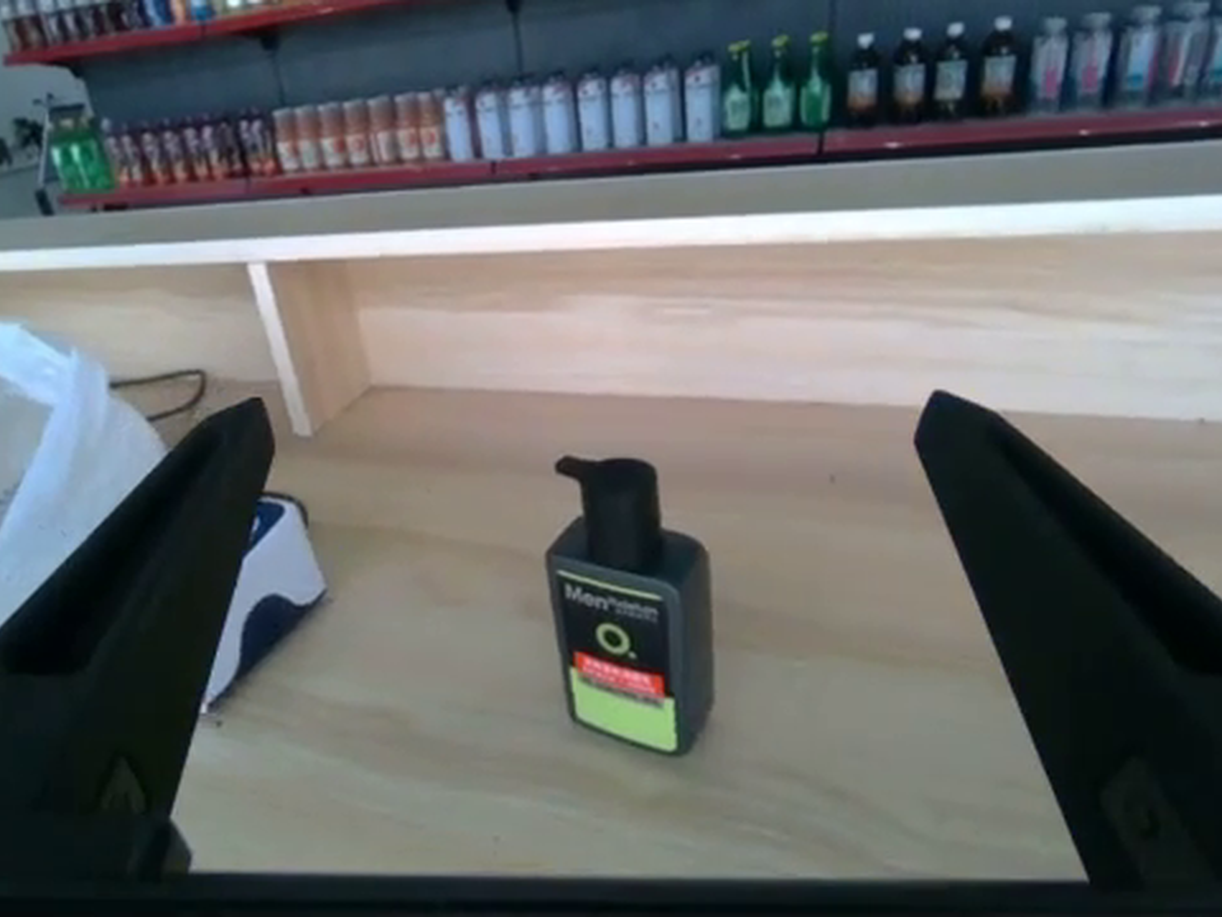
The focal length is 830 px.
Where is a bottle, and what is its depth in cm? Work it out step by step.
Location: (630, 571)
Endpoints: (552, 608), (708, 602)
Span in the image = sqrt((708 - 552)^2 + (608 - 602)^2) = 156 px
Physical span ≈ 6.8 cm
Distance = focal length * physical span / span in the image = 830 * 6.8 / 156 = 36.2 cm
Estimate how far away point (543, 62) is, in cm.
230.7
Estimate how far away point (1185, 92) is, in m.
1.62
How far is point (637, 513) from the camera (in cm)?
33.6
